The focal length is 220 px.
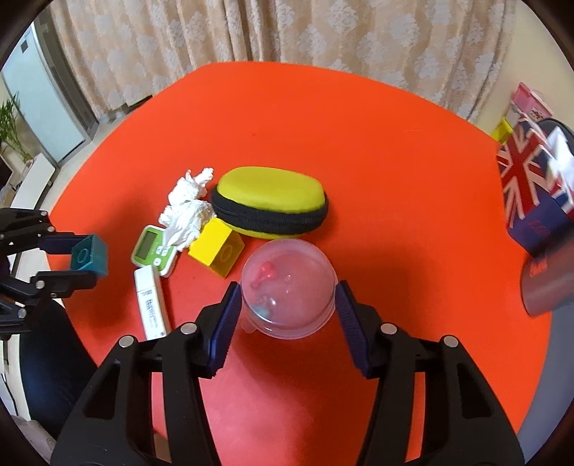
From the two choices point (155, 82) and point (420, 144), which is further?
point (155, 82)

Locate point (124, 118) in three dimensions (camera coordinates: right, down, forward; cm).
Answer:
(-136.3, -95.4, 128.9)

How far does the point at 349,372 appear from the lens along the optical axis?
120mm

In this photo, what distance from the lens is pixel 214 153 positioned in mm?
220

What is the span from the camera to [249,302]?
12.0 centimetres

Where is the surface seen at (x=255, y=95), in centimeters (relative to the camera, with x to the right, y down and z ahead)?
(-4.5, -20.0, 27.8)

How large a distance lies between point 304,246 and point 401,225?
10.0 cm

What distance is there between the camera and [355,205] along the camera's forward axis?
0.179 m

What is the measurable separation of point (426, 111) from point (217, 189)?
329 millimetres

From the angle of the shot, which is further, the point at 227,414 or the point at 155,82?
the point at 155,82

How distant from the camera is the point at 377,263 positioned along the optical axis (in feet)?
0.509

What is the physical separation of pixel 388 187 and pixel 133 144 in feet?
1.123

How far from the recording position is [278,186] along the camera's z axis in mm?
129

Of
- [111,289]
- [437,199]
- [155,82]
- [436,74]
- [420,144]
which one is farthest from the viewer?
[155,82]

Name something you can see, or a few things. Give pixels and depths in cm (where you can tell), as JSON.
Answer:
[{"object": "clear capsule", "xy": [289, 287]}, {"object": "tissue wad", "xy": [187, 211], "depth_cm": 14.8}]

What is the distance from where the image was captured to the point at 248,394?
0.117 m

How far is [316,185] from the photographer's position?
0.139m

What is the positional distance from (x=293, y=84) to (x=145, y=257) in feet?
1.027
